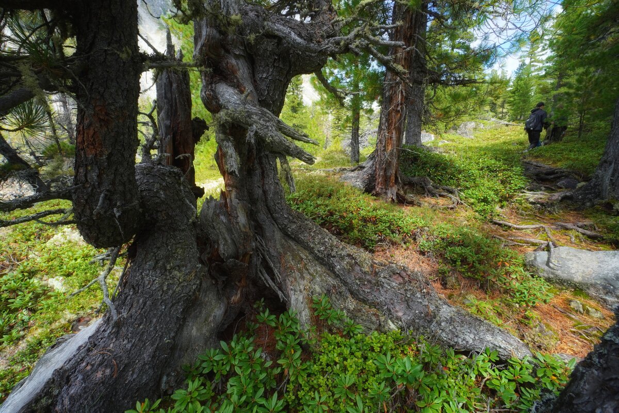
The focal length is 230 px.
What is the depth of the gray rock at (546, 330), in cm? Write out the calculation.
Opposite edges: (539, 323), (553, 335)
True size ≈ 23.8 cm
Apparent size = √((553 - 539)² + (335 - 323)²) = 18 px
Depth = focal length · true size / apparent size = 230 · 23.8 / 18 = 304.1 cm
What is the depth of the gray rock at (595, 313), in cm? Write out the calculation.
Opposite edges: (584, 308), (604, 317)
True size ≈ 29.9 cm
Apparent size = √((604 - 584)² + (317 - 308)²) = 22 px
Depth = focal length · true size / apparent size = 230 · 29.9 / 22 = 312.6 cm
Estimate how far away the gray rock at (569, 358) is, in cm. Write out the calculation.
Opposite edges: (553, 355), (581, 359)
True size ≈ 31.1 cm
Apparent size = √((581 - 553)² + (359 - 355)²) = 28 px
Depth = focal length · true size / apparent size = 230 · 31.1 / 28 = 255.5 cm
